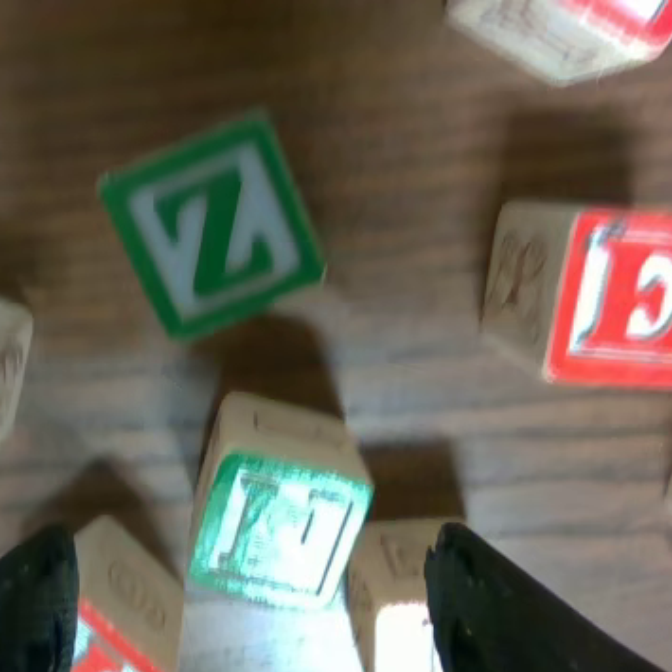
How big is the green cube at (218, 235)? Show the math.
Actual size: about 3.0 cm
Endpoints: (179, 143), (252, 314)
Size in the image = sqrt((252 - 179)^2 + (314 - 143)^2) = 186 px
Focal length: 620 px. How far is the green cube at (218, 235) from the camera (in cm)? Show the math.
Distance = focal length * actual size / size in the image = 620 * 3.0 / 186 = 10.0 cm
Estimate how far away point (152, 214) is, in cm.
10.0
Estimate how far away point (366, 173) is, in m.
0.129
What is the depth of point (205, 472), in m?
0.129
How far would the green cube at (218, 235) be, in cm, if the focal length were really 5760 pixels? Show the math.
Distance = focal length * actual size / size in the image = 5760 * 3.0 / 186 = 92.9 cm
